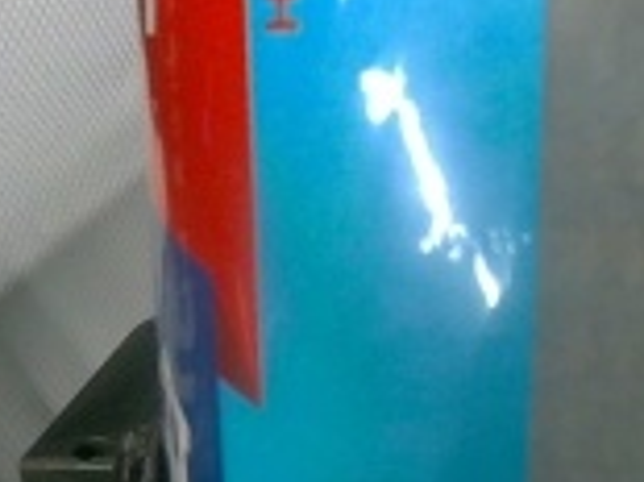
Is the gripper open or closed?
Can't tell from this view.

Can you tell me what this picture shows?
It is a blurry close-up of a shiny package, with a dark gripper-like part at the lower left and pale grey surfaces around it.

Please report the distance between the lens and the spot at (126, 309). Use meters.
0.34 m

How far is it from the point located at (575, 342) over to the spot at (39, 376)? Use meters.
0.31 m

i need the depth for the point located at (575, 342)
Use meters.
0.05 m

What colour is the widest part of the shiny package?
It is bright blue, leaning towards turquoise.

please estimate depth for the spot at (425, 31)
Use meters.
0.05 m

